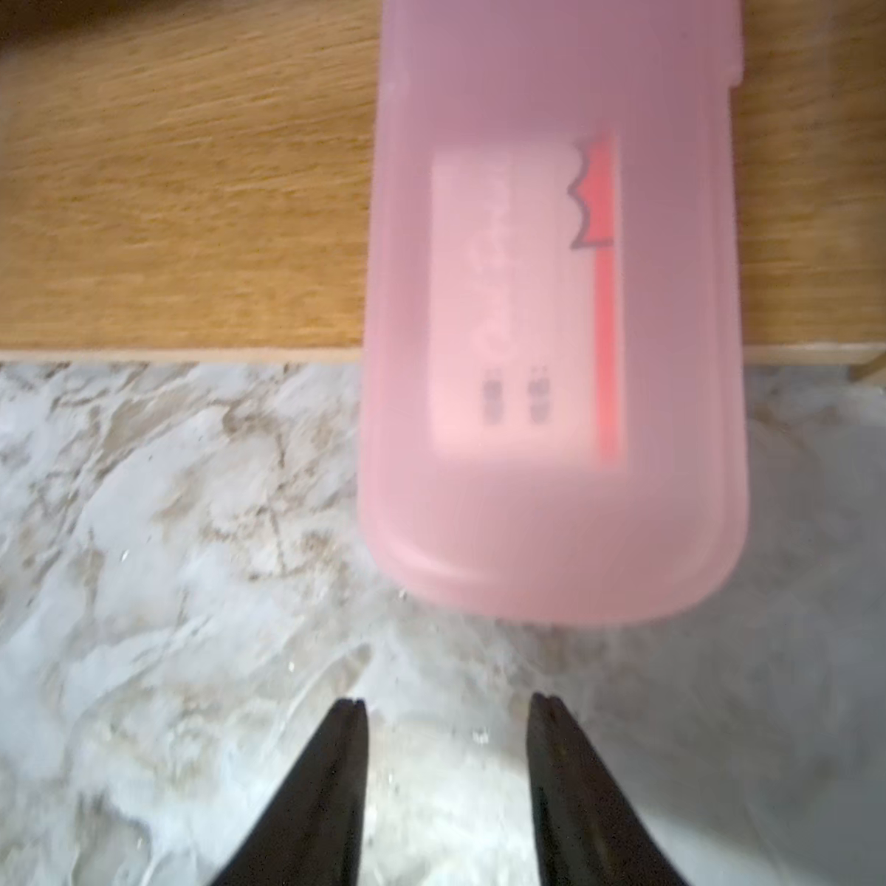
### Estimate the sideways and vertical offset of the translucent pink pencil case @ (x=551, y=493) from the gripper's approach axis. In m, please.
Shift 0.019 m to the right and 0.037 m up.

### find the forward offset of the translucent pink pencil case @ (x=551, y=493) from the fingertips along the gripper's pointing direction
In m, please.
0.019 m ahead.

